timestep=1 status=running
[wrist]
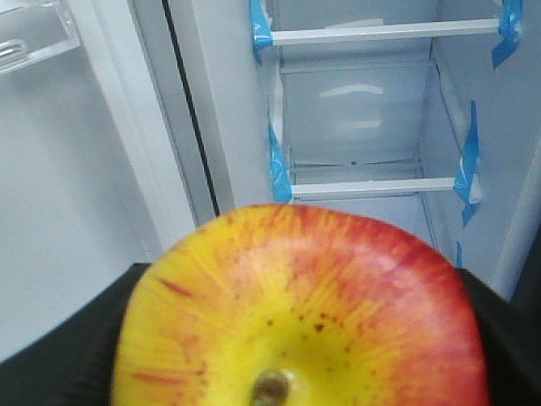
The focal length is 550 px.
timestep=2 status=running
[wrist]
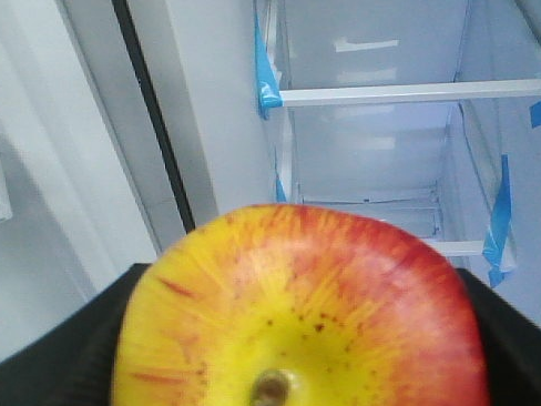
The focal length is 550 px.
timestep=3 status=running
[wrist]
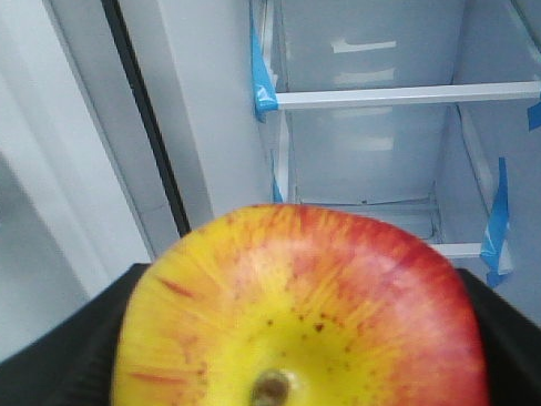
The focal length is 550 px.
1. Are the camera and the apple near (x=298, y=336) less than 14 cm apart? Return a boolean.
true
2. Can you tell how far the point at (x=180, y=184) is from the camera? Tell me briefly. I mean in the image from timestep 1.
Roughly 40 cm.
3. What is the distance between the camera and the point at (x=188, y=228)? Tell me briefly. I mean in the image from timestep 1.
43 cm from the camera.
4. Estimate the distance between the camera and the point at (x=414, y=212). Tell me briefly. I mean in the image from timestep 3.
98 cm or so.
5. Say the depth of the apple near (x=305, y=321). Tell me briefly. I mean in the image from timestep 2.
Around 8 cm.
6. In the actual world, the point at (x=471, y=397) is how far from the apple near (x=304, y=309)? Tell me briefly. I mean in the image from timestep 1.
That's roughly 3 cm.
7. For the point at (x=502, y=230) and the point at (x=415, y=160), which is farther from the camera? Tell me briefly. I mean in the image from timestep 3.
The more distant is the point at (x=415, y=160).
